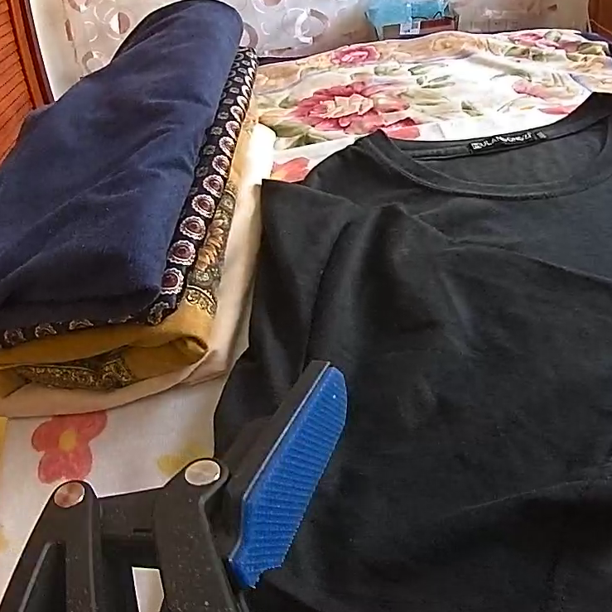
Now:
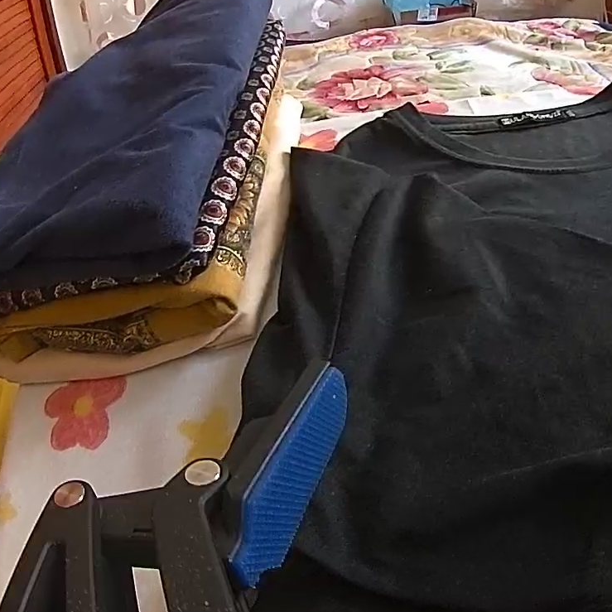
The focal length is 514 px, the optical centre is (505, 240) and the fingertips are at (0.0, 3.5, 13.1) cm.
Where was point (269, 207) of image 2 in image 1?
[240, 242]
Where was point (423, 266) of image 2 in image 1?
[389, 300]
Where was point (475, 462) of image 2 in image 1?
[440, 497]
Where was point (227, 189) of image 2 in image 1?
[195, 228]
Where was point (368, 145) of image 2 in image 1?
[338, 174]
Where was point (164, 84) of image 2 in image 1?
[137, 121]
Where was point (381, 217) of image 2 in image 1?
[348, 251]
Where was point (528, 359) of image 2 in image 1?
[492, 394]
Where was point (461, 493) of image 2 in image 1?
[426, 527]
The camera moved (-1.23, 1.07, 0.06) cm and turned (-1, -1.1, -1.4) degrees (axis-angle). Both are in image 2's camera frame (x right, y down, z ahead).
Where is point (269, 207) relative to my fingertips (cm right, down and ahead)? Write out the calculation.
Same point in image 1: (240, 242)
Lens distortion: too large to triangulate
Depth by eye: about 25.7 cm
Right of the camera: about -12.7 cm
Down from the camera: about -1.8 cm
Offset = (right, down, depth) - fingertips = (-12.7, -1.8, 25.7) - (0.0, 3.5, 13.1) = (-12.7, -5.3, 12.6) cm
Would closing now pinch that exact spot? no
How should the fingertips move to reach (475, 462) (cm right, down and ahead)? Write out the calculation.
Same point in image 1: (440, 497)
Lens distortion: too large to triangulate
Depth by eye: about 16.7 cm
Right of the camera: about -1.0 cm
Down from the camera: about 7.7 cm
Offset = (right, down, depth) - fingertips = (-1.0, 7.7, 16.7) - (0.0, 3.5, 13.1) = (-1.0, 4.2, 3.6) cm
Would closing now pinch that exact spot? no
